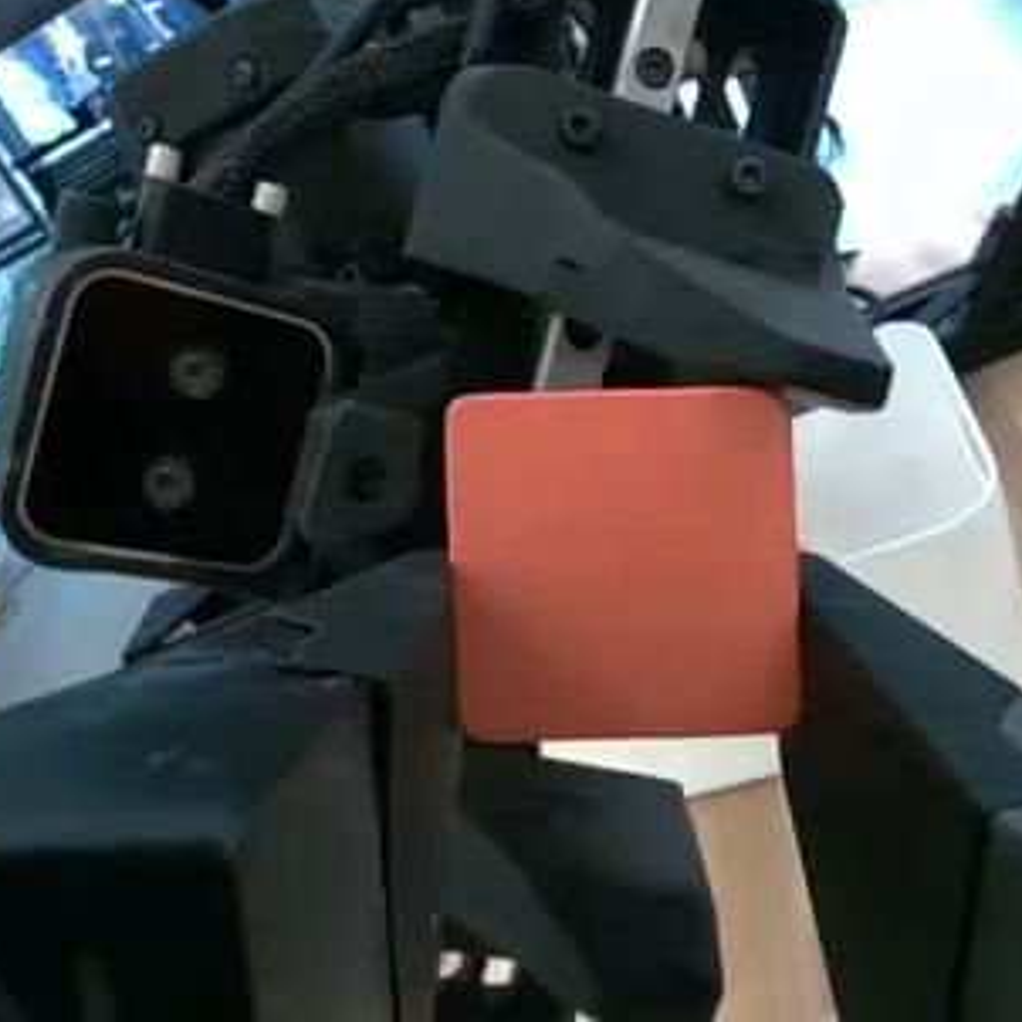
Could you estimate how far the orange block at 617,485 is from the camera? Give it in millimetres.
95

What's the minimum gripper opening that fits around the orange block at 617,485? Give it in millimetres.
29

